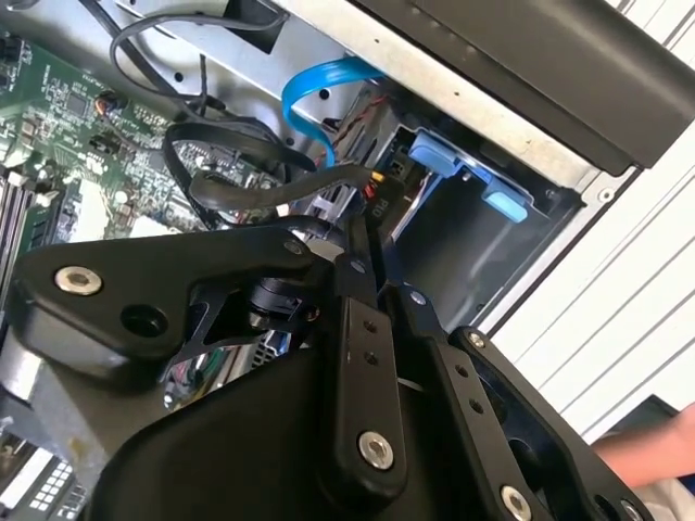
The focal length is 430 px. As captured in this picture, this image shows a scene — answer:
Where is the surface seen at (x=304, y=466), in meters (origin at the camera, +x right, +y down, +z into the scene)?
(-0.007, 0.033, 0.067)

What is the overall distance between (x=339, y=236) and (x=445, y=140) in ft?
0.164

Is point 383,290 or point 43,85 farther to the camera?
point 43,85

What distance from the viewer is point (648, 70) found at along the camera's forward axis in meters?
0.128

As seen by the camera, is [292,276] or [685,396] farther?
[685,396]

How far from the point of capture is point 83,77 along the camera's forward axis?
0.273 m

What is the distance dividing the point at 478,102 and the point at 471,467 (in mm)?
103

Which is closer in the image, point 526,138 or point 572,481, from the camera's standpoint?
point 572,481

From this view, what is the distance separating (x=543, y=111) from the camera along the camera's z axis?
0.131 m

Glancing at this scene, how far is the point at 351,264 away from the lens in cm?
12.4

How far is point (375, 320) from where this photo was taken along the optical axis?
10.0 cm

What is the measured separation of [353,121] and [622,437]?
2.023 feet

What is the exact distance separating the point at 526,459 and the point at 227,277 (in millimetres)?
79

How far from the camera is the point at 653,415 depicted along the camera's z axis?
561 mm

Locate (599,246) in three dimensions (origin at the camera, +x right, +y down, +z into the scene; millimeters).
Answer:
(196, -9, 330)

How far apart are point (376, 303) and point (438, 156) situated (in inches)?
2.48

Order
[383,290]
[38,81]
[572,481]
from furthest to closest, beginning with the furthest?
[38,81], [383,290], [572,481]

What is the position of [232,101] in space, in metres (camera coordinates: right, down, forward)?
(-0.074, -0.103, 0.282)

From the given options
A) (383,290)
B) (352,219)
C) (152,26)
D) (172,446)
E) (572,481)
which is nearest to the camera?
(172,446)

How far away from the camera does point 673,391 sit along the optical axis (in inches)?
20.85

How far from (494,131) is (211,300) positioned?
0.324ft

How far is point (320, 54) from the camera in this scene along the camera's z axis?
0.618 ft

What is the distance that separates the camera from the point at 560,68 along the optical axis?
12.6cm
